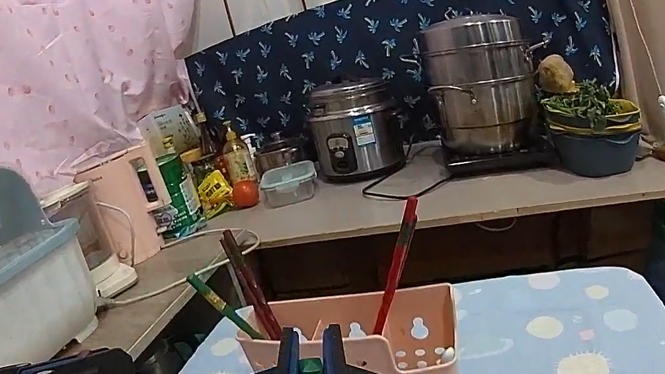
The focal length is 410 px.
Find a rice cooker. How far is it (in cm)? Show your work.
Location: (351, 119)
Opposite edges: (312, 137), (395, 121)
Span in pixels = sqrt((395 - 312)^2 + (137 - 121)^2) = 85 px
Actual span: about 22.9 cm
Depth = focal length * actual span / span in pixels = 410 * 22.9 / 85 = 110.5 cm
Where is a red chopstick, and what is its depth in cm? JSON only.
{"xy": [406, 229], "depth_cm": 32.0}
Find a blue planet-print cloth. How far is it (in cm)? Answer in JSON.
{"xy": [575, 363], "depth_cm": 36.5}
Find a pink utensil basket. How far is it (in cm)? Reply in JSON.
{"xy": [410, 355], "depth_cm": 37.2}
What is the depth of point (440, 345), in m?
0.36
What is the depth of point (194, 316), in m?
0.85
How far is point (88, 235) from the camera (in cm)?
78.9
